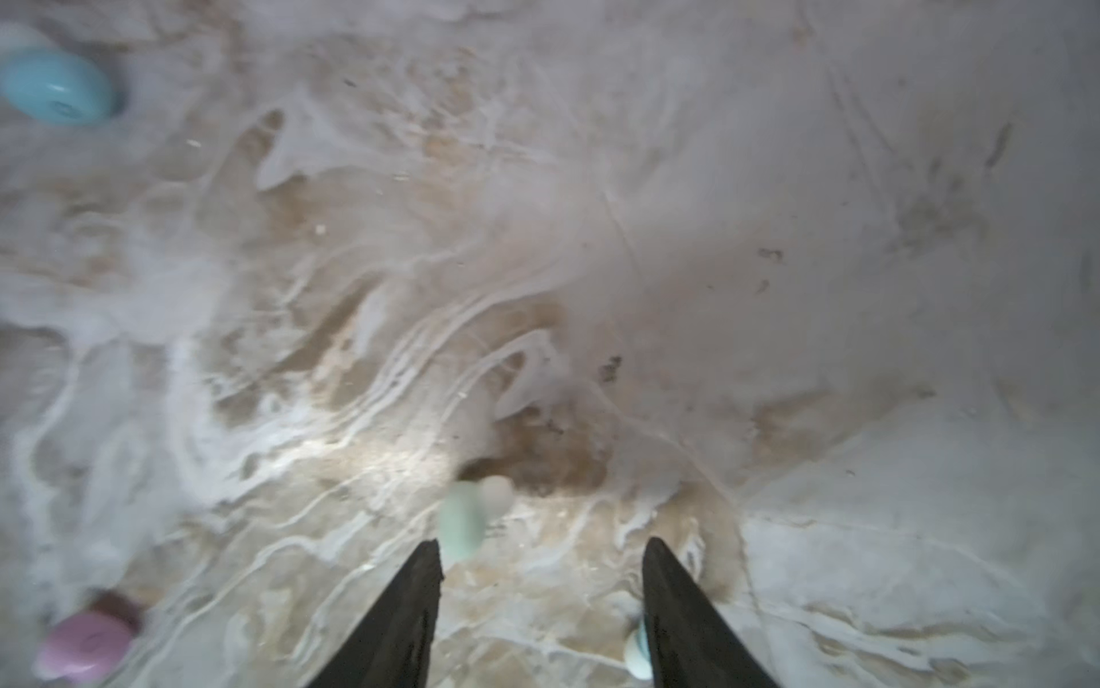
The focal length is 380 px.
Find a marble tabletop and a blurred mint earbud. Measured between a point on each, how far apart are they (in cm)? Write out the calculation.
Marble tabletop: at (835, 298), depth ≈ 11.9 cm
Blurred mint earbud: at (462, 526), depth ≈ 12.5 cm
Difference in the image plane ≈ 13.6 cm
Depth difference = 12.5 − 11.9 = 0.6 cm
Straight-line distance = √(difference in the image plane² + depth difference²) = √(13.6² + 0.6²) = 13.6 cm
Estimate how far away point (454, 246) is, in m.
0.115
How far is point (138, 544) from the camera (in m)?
0.128
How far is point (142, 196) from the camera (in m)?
0.112
